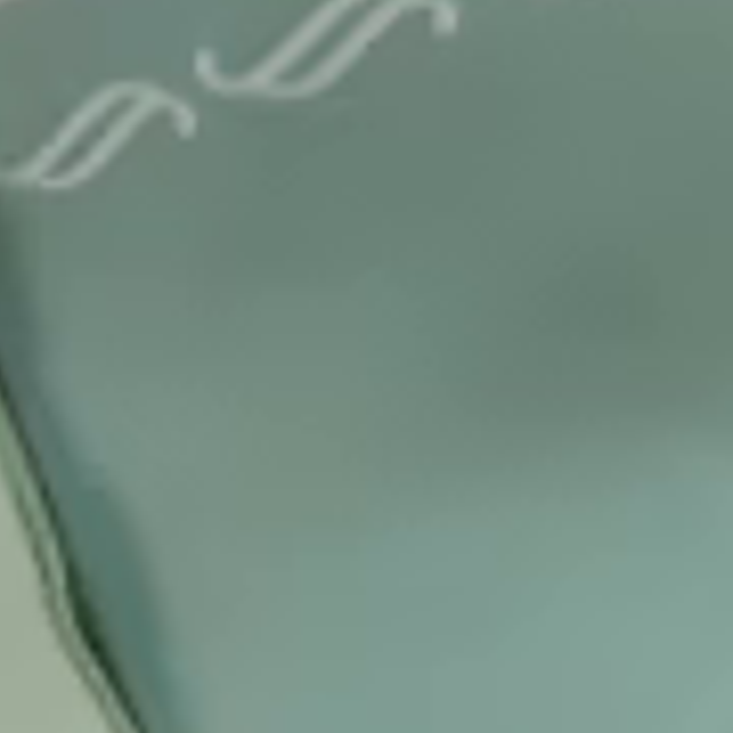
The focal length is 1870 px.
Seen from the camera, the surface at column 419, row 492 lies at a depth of 22 cm.
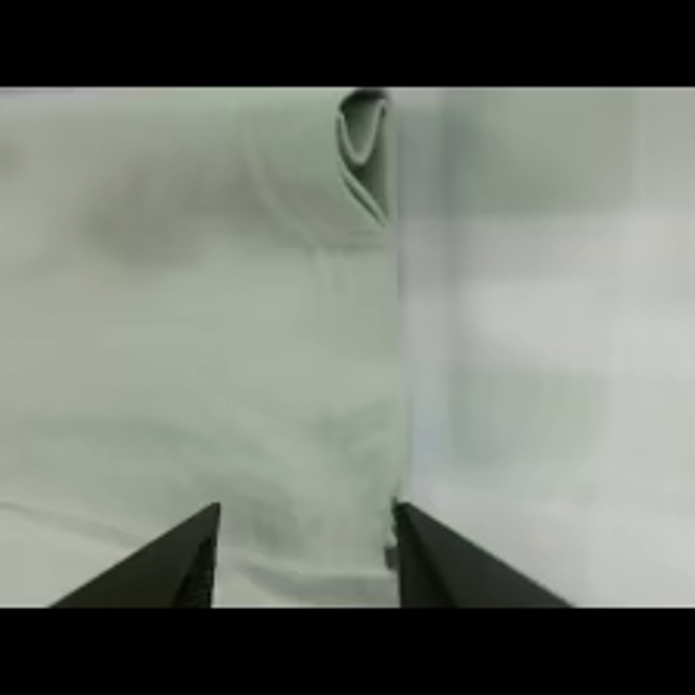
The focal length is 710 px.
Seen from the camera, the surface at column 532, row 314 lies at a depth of 19 cm.
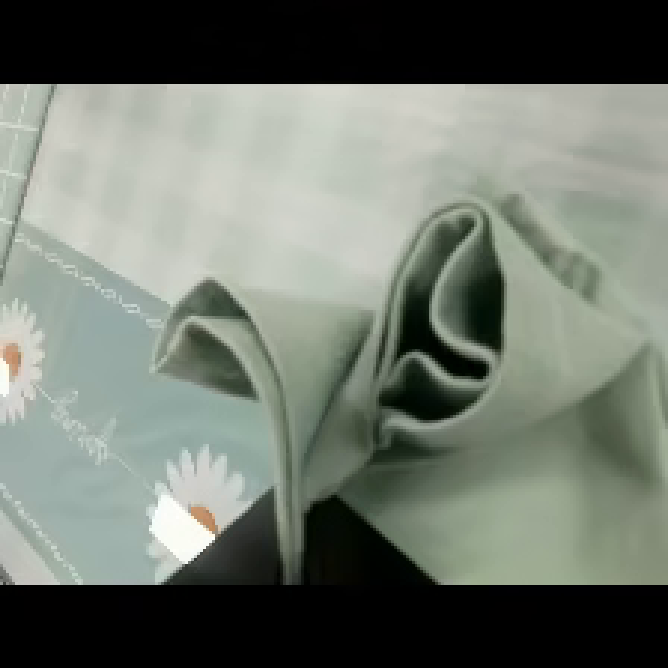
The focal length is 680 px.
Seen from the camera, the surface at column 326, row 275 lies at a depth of 43 cm.
